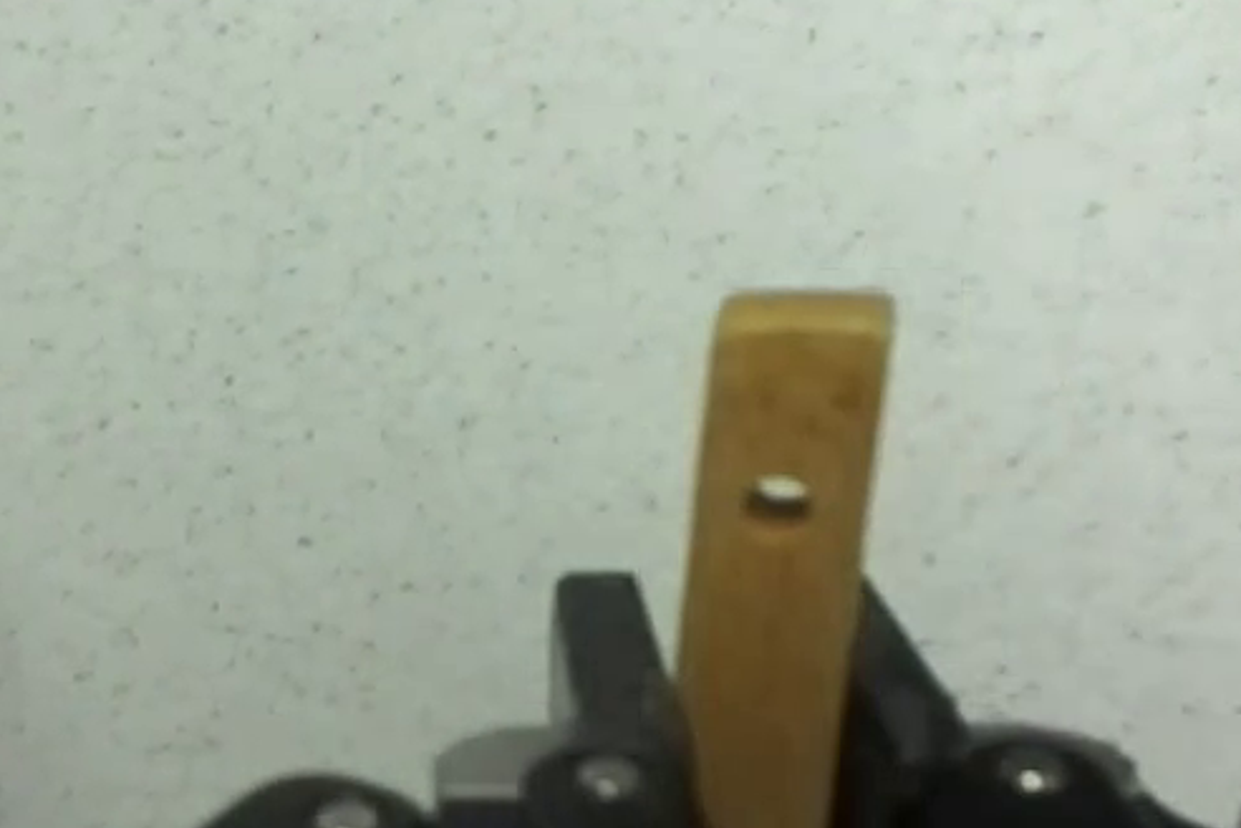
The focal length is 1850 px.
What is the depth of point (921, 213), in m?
0.31
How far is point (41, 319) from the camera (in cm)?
35.0
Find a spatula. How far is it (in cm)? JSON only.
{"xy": [778, 619], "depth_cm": 13.9}
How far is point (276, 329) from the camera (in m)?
0.34
